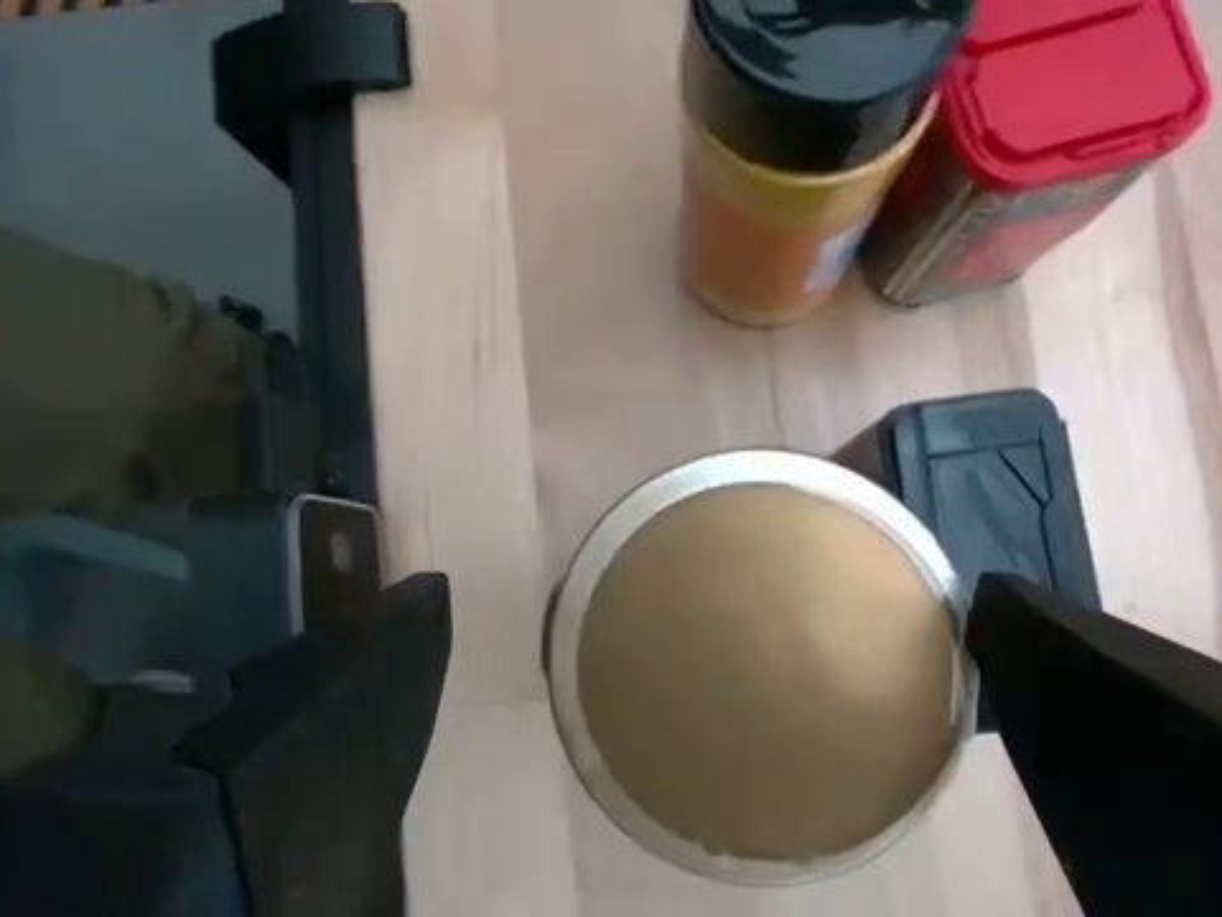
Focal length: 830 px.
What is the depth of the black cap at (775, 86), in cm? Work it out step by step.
Physical size ≈ 3.9 cm
Endpoints: (683, 86), (930, 86)
Apparent size = 930 - 683 = 247 px
Depth = focal length · physical size / apparent size = 830 · 3.9 / 247 = 13.1 cm
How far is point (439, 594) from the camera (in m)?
0.101
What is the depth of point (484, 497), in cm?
22.9
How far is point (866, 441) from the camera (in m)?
0.159
